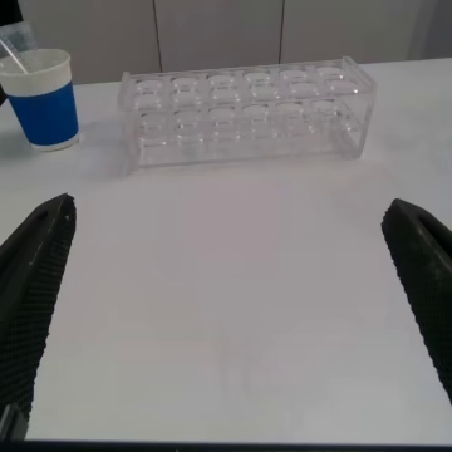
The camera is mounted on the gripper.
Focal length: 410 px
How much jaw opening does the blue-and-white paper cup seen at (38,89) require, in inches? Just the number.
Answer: 2.6
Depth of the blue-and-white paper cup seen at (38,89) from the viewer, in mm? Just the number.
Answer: 405
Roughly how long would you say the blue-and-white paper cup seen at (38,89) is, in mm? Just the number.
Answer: 108
